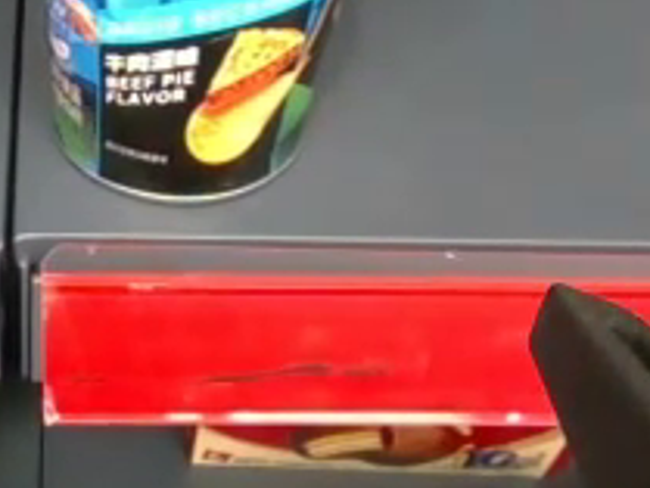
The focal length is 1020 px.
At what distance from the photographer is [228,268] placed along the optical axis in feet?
0.810

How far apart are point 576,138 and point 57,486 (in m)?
0.427

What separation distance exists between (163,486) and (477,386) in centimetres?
39.7

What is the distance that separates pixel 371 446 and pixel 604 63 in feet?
1.201

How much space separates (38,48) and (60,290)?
0.090 meters

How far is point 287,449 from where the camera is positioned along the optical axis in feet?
2.067

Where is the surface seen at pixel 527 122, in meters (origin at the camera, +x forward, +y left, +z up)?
(0.296, -0.051, 0.031)

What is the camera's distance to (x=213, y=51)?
225 mm

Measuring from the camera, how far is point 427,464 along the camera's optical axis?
2.169 feet

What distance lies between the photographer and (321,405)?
0.261 m

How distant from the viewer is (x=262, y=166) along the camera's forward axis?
258 millimetres

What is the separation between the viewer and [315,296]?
0.822ft

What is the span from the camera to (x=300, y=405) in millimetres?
260

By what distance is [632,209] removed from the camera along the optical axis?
28.1 cm

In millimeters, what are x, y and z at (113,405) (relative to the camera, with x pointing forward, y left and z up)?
(247, 52, -40)

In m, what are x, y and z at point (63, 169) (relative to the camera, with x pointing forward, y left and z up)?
(0.258, 0.067, 0.020)

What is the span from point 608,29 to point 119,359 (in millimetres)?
177
